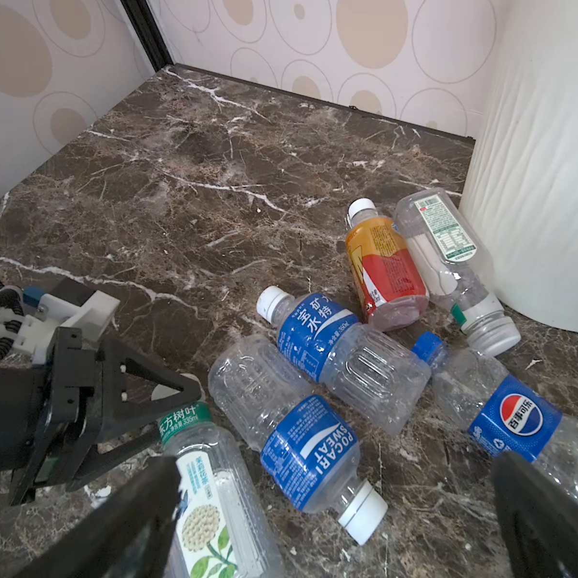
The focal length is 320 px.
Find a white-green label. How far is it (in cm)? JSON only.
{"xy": [453, 242], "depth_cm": 29.8}
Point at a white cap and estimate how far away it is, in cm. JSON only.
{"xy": [363, 514], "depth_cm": 21.3}
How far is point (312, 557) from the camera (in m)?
0.24
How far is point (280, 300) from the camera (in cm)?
29.6
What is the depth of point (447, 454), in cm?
26.8
